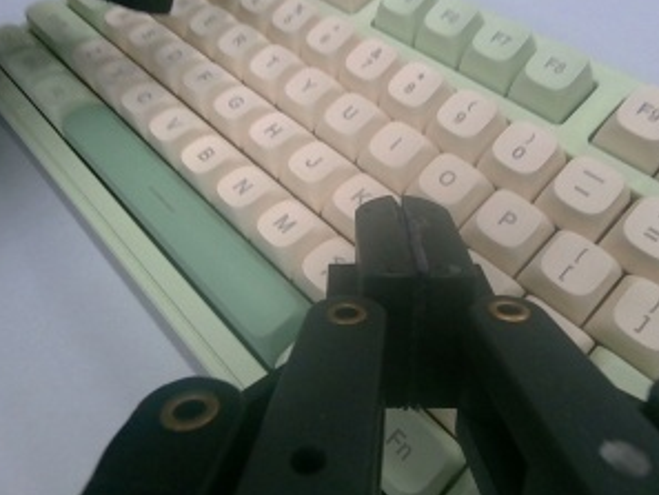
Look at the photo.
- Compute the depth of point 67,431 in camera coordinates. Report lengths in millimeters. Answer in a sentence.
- From where the picture was taken, point 67,431 is about 143 millimeters away.
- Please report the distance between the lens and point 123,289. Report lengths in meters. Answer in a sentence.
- The camera is separated from point 123,289 by 0.164 meters.
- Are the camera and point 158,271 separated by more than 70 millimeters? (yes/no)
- Yes.
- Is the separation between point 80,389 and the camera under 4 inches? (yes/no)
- No.
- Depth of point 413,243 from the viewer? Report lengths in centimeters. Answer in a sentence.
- Point 413,243 lies at roughly 8.4 centimeters from the camera.
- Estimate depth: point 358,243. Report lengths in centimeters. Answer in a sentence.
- Measured from the camera, point 358,243 is 8.6 centimeters away.
